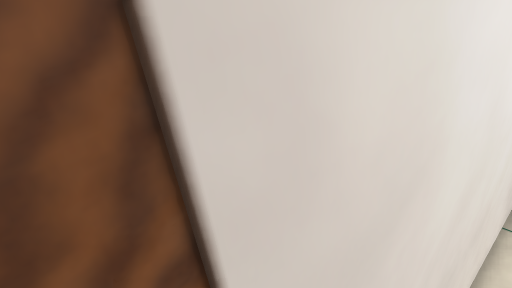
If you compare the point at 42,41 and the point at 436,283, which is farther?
the point at 436,283

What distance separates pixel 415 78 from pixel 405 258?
0.204m

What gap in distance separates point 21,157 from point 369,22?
0.549 ft

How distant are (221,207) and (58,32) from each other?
0.085 meters

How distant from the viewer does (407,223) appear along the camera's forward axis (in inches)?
13.51

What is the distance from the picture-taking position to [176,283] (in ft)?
0.518

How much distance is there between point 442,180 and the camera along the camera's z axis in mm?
390

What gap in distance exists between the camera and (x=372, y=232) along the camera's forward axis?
0.929 feet

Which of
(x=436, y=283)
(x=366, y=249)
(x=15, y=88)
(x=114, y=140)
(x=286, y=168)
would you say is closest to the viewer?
(x=15, y=88)

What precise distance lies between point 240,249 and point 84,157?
0.084m

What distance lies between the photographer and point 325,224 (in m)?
0.221

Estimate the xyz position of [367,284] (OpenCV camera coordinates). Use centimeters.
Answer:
(9.5, 11.9, 31.0)

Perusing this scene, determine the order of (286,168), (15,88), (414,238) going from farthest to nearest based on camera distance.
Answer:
(414,238) > (286,168) > (15,88)

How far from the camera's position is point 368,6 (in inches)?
7.32

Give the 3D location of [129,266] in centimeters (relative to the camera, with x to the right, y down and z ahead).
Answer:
(-4.7, 4.6, 13.7)

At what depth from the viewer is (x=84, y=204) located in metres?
0.117

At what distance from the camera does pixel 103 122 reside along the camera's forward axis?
0.374ft

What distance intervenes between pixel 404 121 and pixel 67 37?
230 millimetres

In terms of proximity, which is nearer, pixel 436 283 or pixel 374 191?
pixel 374 191

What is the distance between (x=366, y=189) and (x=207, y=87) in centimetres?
16.3

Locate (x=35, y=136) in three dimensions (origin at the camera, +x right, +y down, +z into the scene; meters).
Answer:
(-0.061, -0.002, 0.101)

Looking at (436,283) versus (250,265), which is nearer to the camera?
(250,265)

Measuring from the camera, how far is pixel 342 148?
20.9 cm
